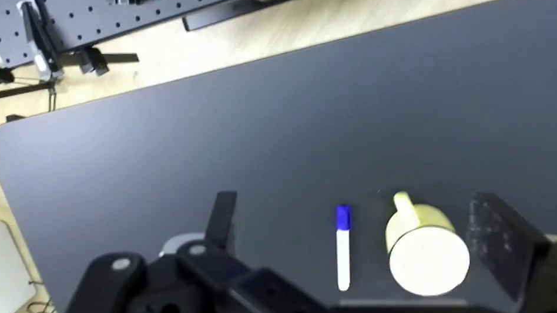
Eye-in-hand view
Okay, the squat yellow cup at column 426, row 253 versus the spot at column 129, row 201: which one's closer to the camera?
squat yellow cup at column 426, row 253

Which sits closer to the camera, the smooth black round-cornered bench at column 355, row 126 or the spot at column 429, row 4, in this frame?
smooth black round-cornered bench at column 355, row 126

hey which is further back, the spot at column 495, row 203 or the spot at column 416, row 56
spot at column 416, row 56

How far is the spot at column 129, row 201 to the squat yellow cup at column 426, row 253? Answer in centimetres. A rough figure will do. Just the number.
43

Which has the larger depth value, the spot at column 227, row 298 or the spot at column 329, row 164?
spot at column 329, row 164

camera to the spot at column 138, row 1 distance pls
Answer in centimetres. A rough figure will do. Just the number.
57

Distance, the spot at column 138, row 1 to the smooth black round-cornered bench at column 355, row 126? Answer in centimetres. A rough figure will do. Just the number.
33

